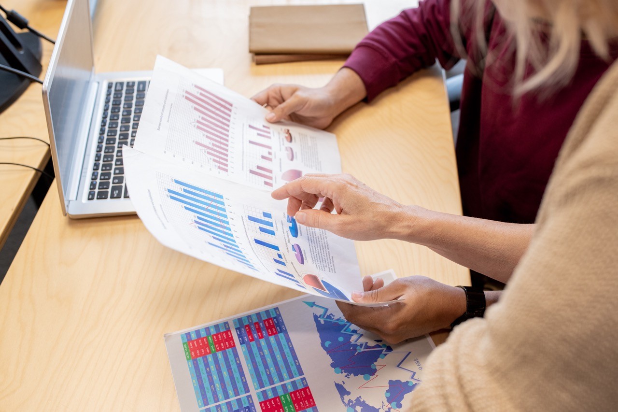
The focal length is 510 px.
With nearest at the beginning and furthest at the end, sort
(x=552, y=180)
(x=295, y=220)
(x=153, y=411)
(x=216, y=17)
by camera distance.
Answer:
(x=552, y=180)
(x=153, y=411)
(x=295, y=220)
(x=216, y=17)

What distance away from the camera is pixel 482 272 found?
74cm

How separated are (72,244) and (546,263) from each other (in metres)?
0.68

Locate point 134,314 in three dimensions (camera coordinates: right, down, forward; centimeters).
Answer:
(-24, 15, 71)

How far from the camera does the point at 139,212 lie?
639 millimetres

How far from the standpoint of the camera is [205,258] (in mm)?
624

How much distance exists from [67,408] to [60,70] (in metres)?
0.51

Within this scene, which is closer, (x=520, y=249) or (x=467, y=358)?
(x=467, y=358)

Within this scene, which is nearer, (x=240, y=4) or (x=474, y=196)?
(x=474, y=196)

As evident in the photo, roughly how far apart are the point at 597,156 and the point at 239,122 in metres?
0.66

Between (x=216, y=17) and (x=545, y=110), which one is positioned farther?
(x=216, y=17)

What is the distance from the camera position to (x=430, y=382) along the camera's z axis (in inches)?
18.4

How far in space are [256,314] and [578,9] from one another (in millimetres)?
530

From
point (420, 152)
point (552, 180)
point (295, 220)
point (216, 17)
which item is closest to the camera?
point (552, 180)

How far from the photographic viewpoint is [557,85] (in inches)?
31.6

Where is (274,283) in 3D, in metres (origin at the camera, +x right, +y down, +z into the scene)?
(-0.05, 0.11, 0.70)

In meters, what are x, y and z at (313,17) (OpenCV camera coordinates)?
(0.01, -0.44, 1.19)

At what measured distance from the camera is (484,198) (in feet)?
3.40

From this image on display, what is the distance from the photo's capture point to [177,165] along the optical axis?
0.76 meters

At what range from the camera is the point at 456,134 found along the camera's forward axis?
115 centimetres

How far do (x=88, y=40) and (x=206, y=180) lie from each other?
491 millimetres

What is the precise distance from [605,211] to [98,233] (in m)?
0.70

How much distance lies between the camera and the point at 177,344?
2.23 feet
